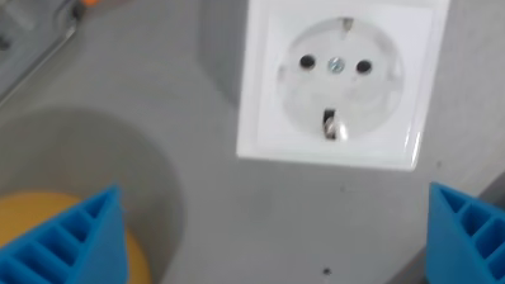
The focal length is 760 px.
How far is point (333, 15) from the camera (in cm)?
23.3
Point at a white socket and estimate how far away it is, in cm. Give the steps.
Location: (347, 24)
Endpoints: (244, 49), (435, 65)
Size in pixels = sqrt((435 - 244)**2 + (65 - 49)**2) = 192 px
True size ~ 6.1 cm
Depth = focal length * true size / size in pixels = 760 * 6.1 / 192 = 24.1 cm
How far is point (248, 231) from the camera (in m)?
0.323
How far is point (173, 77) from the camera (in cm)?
29.2
